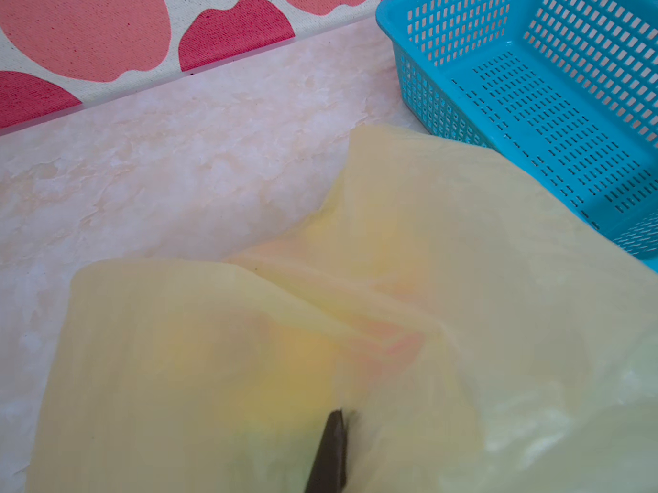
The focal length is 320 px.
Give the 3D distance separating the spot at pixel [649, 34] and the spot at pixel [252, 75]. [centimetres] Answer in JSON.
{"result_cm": 47.2}
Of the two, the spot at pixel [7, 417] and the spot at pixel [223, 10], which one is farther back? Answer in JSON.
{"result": "spot at pixel [223, 10]"}
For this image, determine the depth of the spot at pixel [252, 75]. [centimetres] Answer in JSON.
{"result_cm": 46.8}
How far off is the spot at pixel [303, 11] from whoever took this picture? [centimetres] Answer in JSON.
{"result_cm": 50.2}
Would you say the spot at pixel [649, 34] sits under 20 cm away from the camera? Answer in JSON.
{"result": false}
